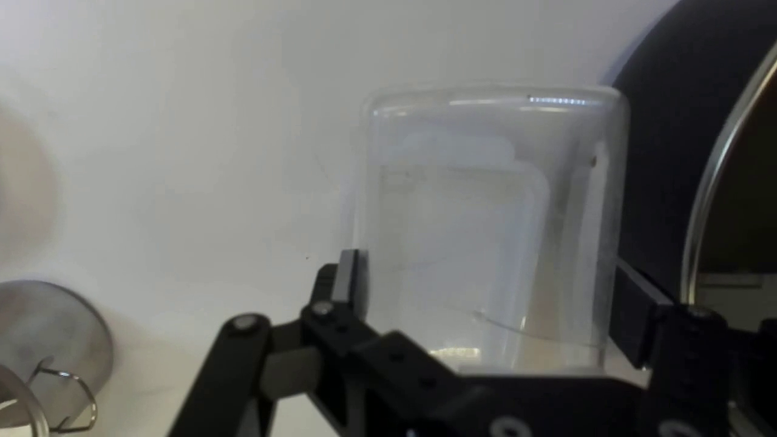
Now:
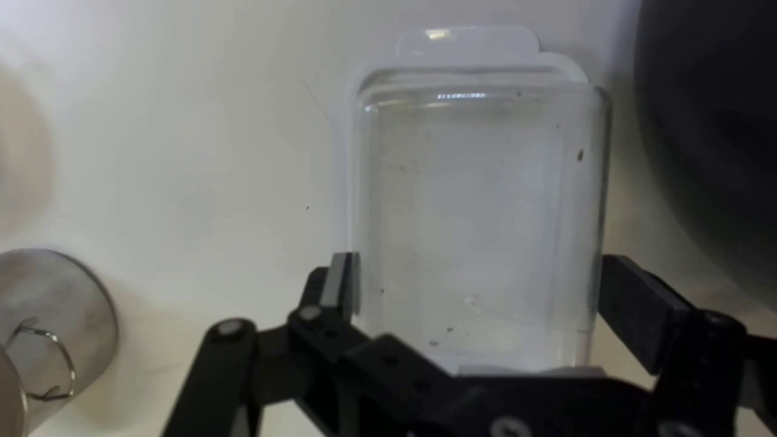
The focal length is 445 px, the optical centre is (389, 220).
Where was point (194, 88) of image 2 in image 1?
[208, 146]
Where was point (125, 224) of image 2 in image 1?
[128, 262]
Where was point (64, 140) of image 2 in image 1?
[70, 182]
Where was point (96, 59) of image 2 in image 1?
[110, 111]
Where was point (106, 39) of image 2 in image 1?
[123, 94]
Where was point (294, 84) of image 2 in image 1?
[303, 151]
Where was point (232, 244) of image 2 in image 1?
[233, 284]
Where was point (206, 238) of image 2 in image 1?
[208, 277]
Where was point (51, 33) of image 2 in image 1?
[64, 82]
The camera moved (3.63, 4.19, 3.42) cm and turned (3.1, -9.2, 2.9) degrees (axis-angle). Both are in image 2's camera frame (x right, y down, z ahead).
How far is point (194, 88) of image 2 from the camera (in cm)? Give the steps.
Match in image 1: (208, 146)
Lens distortion: small
With the camera's turn undone = (208, 146) rotated by (-3.1, 9.2, -2.9) degrees = (285, 181)
Disparity in y = 181 - 88 = 93 px
Pixels from centre = 181 - 220 = -39 px
Depth = (focal length * move down - pixels from centre * move ahead) / disparity = (445 * 4.19 - (-39) * 3.42) / 93 = (1864.55 - (-133.38)) / 93 = 1997.93 / 93 = 21.5 cm
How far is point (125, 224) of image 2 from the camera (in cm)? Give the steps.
Match in image 1: (128, 262)
Lens distortion: small
With the camera's turn undone = (128, 262) rotated by (-3.1, 9.2, -2.9) degrees = (218, 293)
Disparity in x = 218 - 125 = 93 px
Pixels from centre = 218 - 389 = -171 px
Depth = (focal length * move right - pixels from centre * move ahead) / disparity = (445 * 3.63 - (-171) * 3.42) / 93 = (1615.35 - (-584.82)) / 93 = 2200.17 / 93 = 23.7 cm
